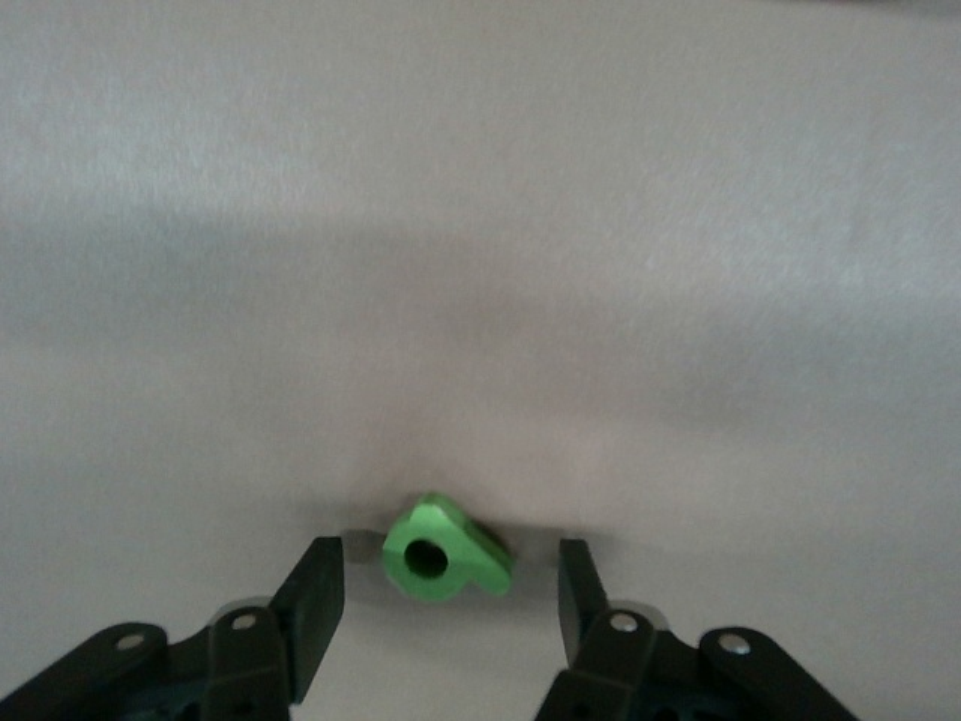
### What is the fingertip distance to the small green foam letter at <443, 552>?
It measures 18mm.

